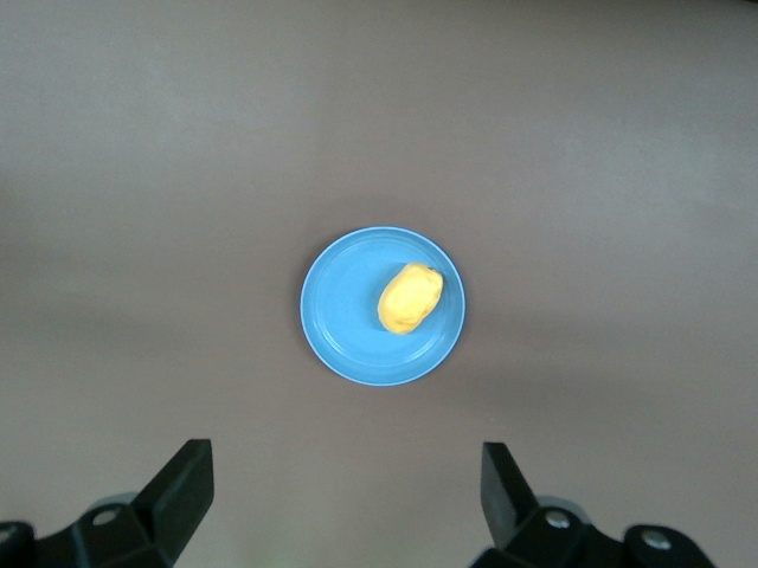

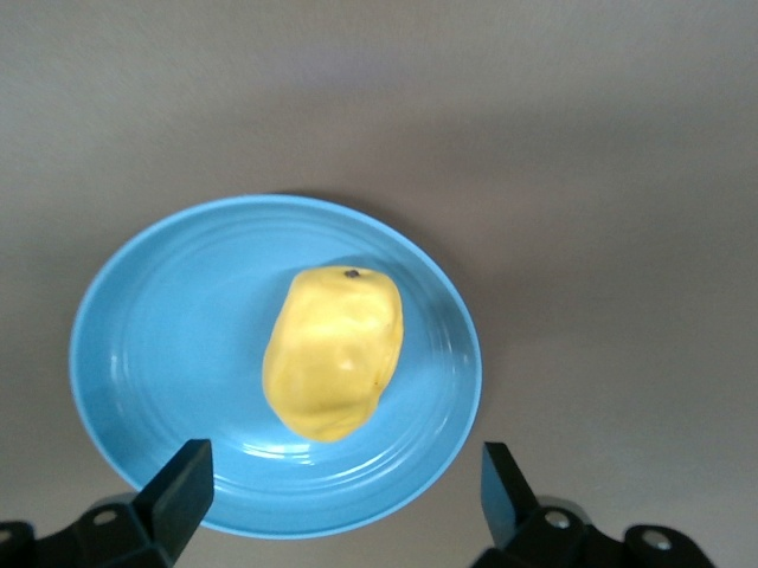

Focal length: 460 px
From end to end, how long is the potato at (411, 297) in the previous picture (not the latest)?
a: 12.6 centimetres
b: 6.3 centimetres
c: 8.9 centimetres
c
